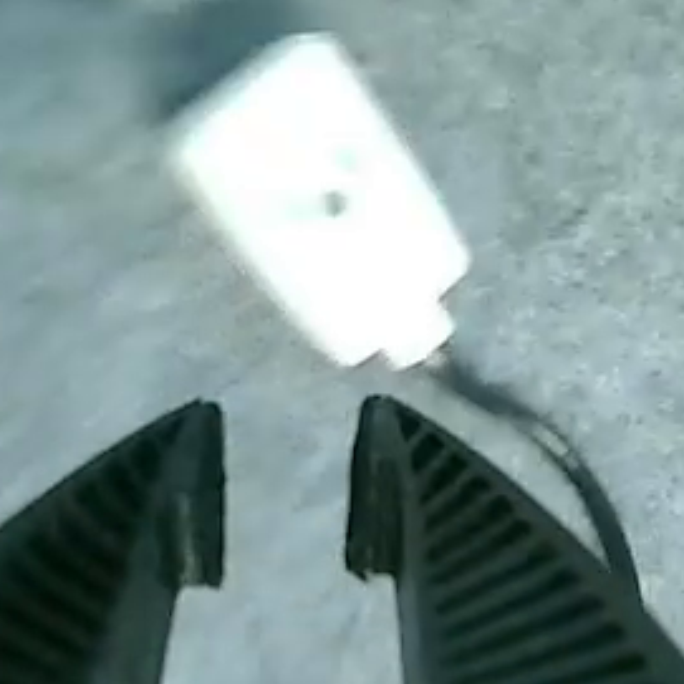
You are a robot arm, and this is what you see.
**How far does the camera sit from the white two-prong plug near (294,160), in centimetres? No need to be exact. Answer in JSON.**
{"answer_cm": 21}

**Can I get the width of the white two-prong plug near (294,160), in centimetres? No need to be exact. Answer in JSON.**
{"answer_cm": 4}

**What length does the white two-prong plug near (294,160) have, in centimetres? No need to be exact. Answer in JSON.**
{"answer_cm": 7}

